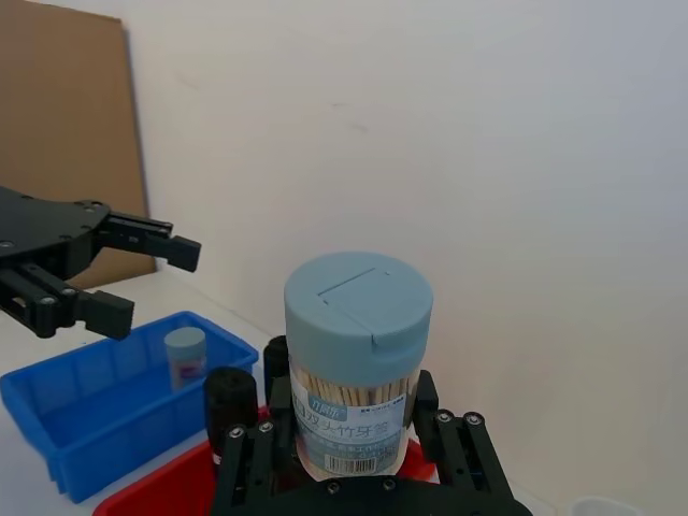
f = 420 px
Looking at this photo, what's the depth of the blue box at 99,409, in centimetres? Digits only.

53.6

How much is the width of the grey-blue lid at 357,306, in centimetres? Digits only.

4.2

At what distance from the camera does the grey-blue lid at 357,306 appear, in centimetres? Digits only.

12.5

